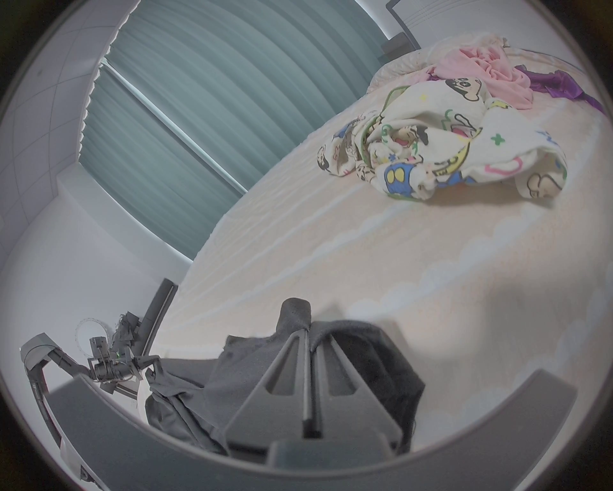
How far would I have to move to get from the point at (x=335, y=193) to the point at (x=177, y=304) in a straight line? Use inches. 32.6 in
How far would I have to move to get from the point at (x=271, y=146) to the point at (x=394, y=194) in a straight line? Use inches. 55.8 in
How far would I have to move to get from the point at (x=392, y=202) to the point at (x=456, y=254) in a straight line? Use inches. 3.2 in
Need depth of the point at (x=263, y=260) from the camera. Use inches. 10.3 in
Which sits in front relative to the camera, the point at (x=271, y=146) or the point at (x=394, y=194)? the point at (x=394, y=194)
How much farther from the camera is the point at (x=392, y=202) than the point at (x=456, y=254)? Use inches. 2.5 in
